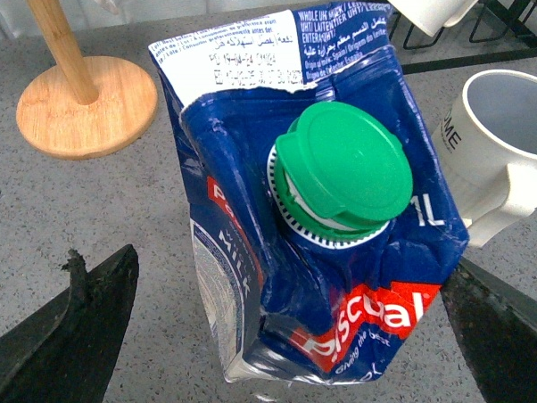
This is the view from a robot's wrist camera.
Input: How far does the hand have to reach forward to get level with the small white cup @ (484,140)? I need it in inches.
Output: 5.0 inches
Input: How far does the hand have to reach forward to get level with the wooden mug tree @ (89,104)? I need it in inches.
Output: 9.9 inches
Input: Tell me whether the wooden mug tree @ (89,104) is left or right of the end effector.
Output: Left
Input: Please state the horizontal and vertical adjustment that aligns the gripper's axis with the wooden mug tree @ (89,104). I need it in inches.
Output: Left: 6.3 inches / down: 1.0 inches
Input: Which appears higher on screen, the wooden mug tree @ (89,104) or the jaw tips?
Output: The wooden mug tree @ (89,104)
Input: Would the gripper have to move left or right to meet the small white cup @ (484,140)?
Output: Right
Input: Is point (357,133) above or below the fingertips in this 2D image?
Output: Above
